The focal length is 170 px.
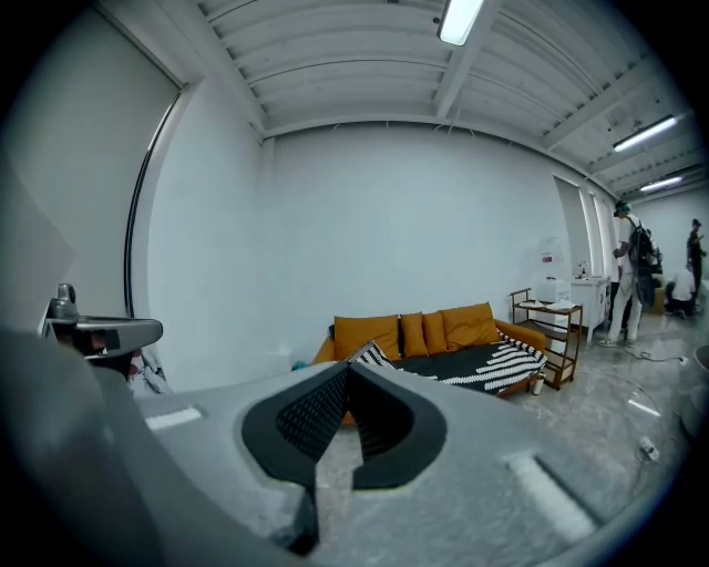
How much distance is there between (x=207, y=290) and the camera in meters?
0.885

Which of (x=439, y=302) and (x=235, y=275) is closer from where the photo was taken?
(x=235, y=275)

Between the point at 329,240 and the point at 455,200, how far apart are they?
1305mm

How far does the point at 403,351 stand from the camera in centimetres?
124.7

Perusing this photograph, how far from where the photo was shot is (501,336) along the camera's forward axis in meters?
1.127

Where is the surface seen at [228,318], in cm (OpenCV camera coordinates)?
(-90.9, 28.0, 105.9)

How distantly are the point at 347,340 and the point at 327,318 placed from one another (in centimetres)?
30.8

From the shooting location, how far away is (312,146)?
1.492 m

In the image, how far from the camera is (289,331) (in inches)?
58.71

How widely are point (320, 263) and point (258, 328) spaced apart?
838 millimetres

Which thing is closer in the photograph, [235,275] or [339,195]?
[235,275]

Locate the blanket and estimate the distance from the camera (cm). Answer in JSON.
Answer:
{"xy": [487, 362], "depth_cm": 88.7}

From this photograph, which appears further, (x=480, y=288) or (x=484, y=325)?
(x=480, y=288)

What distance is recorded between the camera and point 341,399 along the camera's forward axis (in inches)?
3.64

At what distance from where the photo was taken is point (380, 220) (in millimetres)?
1454

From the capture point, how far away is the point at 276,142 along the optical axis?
4.967ft

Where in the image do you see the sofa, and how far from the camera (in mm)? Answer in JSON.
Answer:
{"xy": [365, 333], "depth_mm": 1269}

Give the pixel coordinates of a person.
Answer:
(627, 272)

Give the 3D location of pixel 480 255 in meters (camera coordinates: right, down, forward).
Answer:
(1.253, -0.248, 1.399)

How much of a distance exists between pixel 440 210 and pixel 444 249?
379mm
